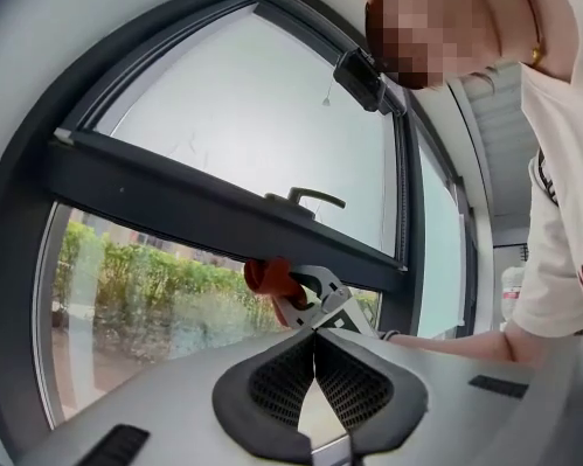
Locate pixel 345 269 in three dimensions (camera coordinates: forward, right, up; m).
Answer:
(0.379, 0.120, -0.082)

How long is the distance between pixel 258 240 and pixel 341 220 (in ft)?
0.88

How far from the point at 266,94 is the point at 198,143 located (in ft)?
0.80

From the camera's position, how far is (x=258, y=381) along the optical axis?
6.0 cm

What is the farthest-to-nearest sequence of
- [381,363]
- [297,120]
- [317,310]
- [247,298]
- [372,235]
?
[372,235], [297,120], [247,298], [317,310], [381,363]

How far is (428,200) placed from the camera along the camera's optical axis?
3.054 feet

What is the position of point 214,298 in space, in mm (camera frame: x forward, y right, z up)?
(336, -157, -130)

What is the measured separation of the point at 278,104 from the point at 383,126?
590mm

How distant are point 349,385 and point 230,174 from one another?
365 millimetres

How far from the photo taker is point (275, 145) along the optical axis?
1.318 ft

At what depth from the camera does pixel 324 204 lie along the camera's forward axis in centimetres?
44.8

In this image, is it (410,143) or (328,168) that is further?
(410,143)

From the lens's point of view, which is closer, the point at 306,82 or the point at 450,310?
the point at 306,82

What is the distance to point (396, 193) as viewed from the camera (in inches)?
22.91

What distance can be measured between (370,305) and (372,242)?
215 millimetres

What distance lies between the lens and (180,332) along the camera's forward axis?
29.7cm

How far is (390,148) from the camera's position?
0.66m

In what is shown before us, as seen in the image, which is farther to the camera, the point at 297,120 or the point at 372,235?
the point at 372,235

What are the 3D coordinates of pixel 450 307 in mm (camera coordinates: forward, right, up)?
(1013, 1241, -600)

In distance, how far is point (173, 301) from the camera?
0.30m

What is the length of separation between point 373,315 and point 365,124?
2.446 feet

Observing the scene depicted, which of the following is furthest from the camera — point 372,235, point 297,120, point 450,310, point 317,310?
point 450,310

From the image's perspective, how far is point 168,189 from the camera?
230 millimetres
